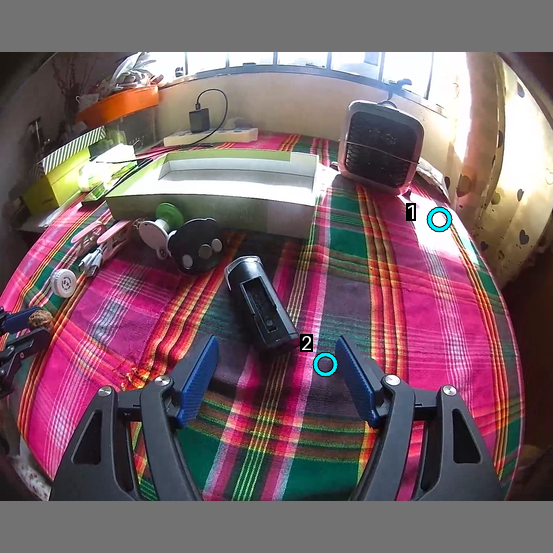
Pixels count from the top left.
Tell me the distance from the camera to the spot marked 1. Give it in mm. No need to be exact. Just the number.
248
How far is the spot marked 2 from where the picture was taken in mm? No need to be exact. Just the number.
119
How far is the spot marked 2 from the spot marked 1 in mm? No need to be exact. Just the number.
301
